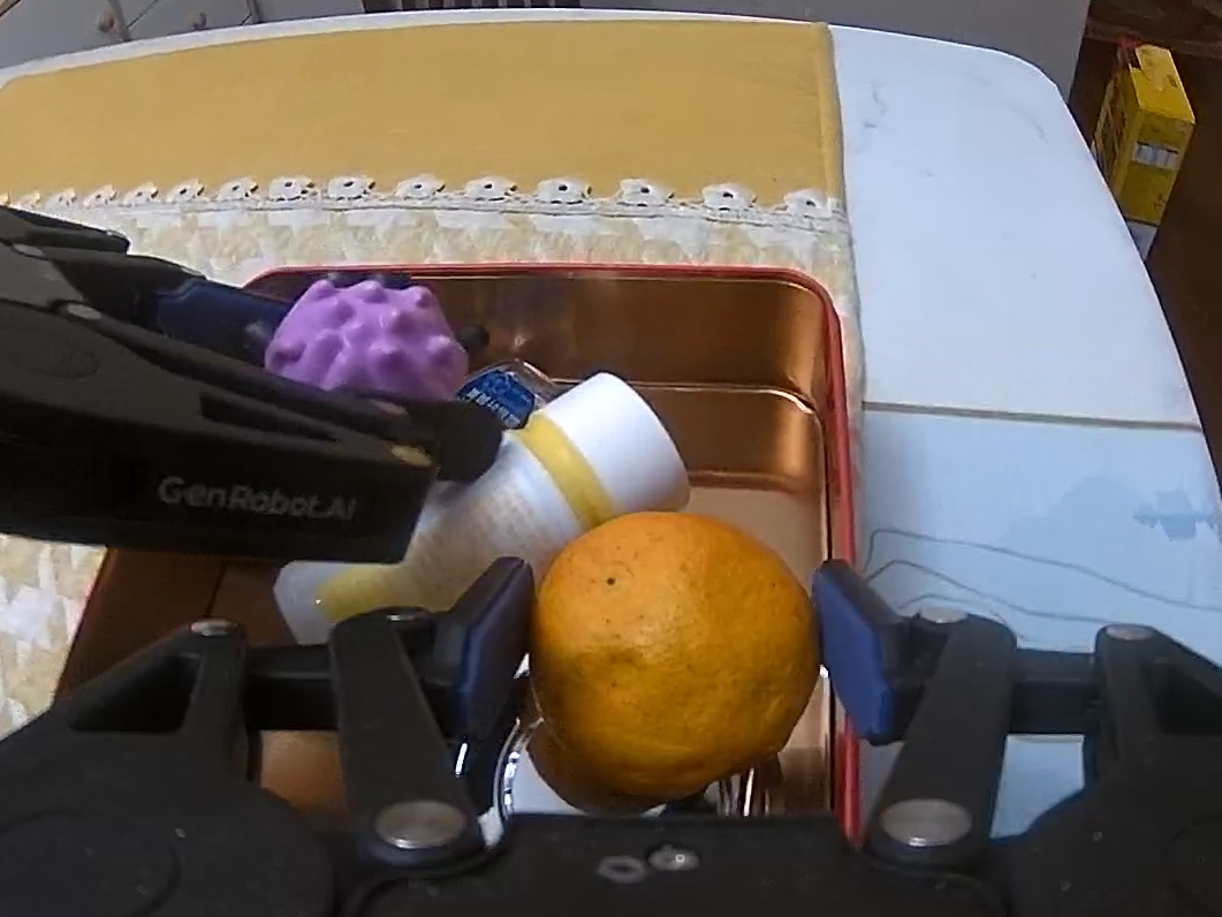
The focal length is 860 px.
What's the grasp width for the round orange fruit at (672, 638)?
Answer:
Approximately 4.5 centimeters.
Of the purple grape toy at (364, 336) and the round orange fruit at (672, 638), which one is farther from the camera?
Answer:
The purple grape toy, it's more distant.
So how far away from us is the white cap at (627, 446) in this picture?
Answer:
I'd say 21.7 centimeters.
